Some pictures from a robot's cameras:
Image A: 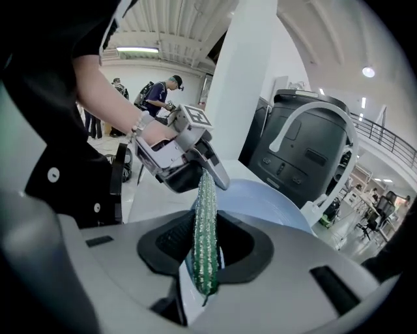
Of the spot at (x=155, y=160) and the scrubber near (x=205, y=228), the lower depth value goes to the scrubber near (x=205, y=228).
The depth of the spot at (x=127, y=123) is 14 cm.
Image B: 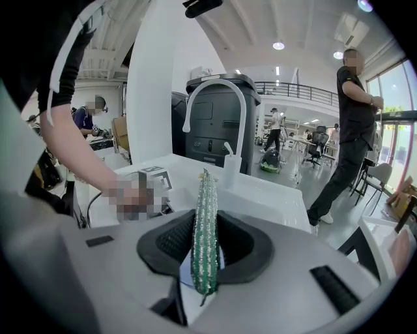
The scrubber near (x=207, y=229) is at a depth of 8 cm.
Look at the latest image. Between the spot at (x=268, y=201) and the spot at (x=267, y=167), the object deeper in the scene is the spot at (x=267, y=167).
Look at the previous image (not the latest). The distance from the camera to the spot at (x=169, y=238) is 6 cm.
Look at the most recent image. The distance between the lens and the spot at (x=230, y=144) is 65 cm.
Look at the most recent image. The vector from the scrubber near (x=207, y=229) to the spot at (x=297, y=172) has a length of 261 cm.
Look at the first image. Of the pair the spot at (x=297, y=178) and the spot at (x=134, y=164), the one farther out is the spot at (x=134, y=164).
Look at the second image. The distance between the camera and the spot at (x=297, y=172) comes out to 175 cm.
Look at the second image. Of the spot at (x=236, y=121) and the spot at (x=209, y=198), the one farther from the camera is the spot at (x=236, y=121).
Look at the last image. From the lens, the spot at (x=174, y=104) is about 87 cm away.
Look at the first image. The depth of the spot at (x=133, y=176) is 139 cm.
